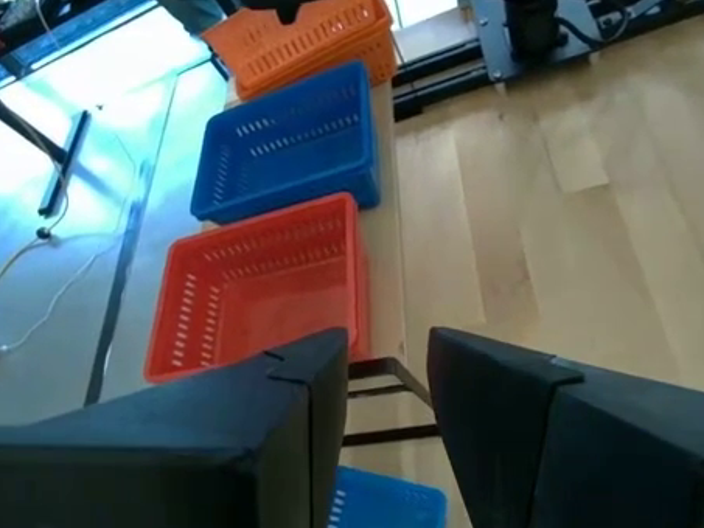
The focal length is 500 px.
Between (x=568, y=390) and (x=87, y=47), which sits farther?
(x=87, y=47)

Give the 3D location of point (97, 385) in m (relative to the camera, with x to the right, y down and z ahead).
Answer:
(-0.946, 0.452, 1.836)

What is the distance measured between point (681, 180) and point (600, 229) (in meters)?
0.087

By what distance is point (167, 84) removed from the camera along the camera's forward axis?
9.311ft

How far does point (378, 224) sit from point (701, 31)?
46.0 centimetres

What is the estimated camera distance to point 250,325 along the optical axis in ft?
1.324

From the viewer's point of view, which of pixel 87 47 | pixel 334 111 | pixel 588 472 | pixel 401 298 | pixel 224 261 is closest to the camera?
pixel 588 472

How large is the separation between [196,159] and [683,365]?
225.4 cm

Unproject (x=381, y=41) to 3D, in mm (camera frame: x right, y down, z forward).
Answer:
(27, -203, 458)

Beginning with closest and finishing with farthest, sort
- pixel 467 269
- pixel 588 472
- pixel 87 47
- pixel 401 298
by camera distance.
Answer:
pixel 588 472 → pixel 401 298 → pixel 467 269 → pixel 87 47

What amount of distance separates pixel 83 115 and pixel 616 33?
3.240 m

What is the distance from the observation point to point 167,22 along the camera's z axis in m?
2.892

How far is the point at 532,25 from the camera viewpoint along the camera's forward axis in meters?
0.574

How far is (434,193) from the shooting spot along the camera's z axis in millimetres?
592

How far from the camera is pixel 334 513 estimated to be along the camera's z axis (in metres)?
0.435

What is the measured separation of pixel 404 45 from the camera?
73.9 centimetres

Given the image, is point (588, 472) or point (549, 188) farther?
point (549, 188)

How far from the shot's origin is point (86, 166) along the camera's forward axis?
274.3 centimetres

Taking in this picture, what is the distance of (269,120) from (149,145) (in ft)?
7.829

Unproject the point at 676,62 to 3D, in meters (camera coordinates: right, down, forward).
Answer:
(0.353, -0.219, 0.548)

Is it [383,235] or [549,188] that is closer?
[383,235]

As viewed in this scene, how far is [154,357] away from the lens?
1.141 ft

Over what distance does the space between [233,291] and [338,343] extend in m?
0.335
